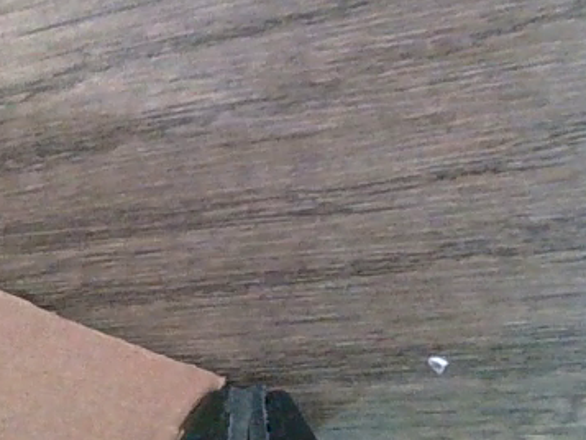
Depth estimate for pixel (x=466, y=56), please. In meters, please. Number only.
0.076

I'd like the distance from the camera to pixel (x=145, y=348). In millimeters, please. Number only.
99

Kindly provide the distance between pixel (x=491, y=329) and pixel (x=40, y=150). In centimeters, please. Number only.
6.8

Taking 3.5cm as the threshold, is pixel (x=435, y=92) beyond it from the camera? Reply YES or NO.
YES

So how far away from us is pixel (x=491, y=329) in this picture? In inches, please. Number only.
3.4

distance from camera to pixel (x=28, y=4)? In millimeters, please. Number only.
85

